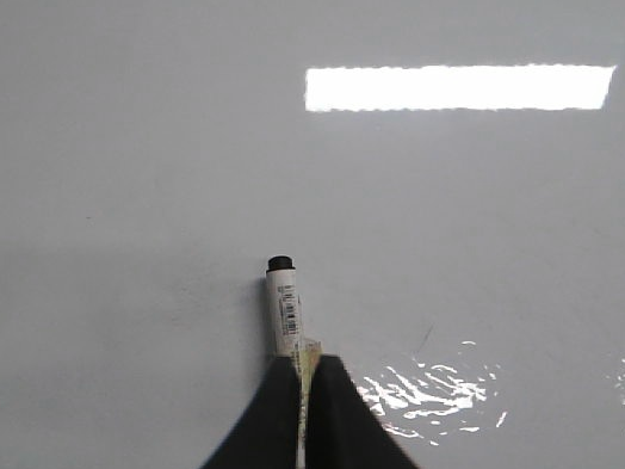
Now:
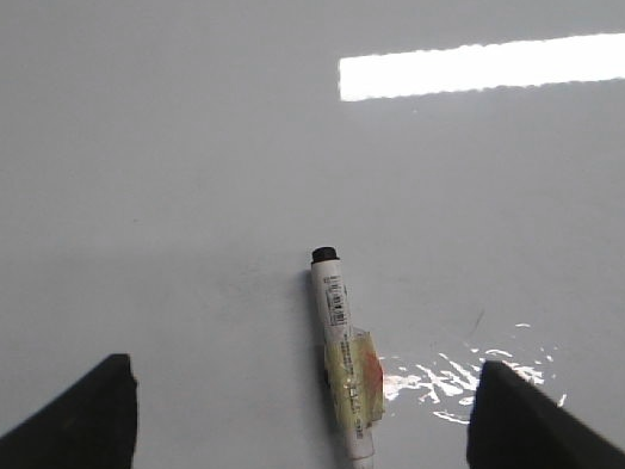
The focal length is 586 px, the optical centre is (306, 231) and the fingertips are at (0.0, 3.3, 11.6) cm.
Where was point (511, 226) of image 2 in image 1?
[462, 245]
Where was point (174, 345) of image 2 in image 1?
[120, 348]
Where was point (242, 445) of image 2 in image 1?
[186, 452]
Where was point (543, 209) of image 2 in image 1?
[494, 231]
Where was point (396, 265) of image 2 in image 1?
[351, 278]
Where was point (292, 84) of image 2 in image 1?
[259, 90]
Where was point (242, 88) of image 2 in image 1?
[208, 91]
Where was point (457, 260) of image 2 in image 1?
[409, 276]
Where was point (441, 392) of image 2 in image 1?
[387, 405]
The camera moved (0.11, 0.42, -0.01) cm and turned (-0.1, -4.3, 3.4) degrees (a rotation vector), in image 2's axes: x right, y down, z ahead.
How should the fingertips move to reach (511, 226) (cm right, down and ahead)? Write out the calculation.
Match in image 1: (462, 245)
Lens distortion: small
Corrected for the turn = (462, 245) rotated by (0.1, 4.3, -3.4) degrees = (511, 233)
Shift in y = 233 - 226 = 7 px, too small to triangulate
Depth ≈ 33.9 cm
Right of the camera = (x - centre x) × depth / focal length = (511 - 306) × 33.9 / 586 = 11.9 cm
Down from the camera = (y - centre y) × depth / focal length = (226 - 231) × 33.9 / 586 = -0.3 cm
Offset = (right, down, depth) - fingertips = (11.9, -0.3, 33.9) - (0.0, 3.3, 11.6) = (11.9, -3.6, 22.3) cm
Between the fingers? no
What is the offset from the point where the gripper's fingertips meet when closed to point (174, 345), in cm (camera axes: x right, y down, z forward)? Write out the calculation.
Match in image 1: (120, 348)
Lens distortion: small
Corrected for the turn = (120, 348) rotated by (0.1, 4.3, -3.4) degrees = (174, 354)
Shift in y = 354 - 345 = 9 px, too small to triangulate
Depth ≈ 32.8 cm
Right of the camera = (x - centre x) × depth / focal length = (174 - 306) × 32.8 / 586 = -7.4 cm
Down from the camera = (y - centre y) × depth / focal length = (345 - 231) × 32.8 / 586 = 6.4 cm
Offset = (right, down, depth) - fingertips = (-7.4, 6.4, 32.8) - (0.0, 3.3, 11.6) = (-7.4, 3.1, 21.2) cm
Between the fingers? no
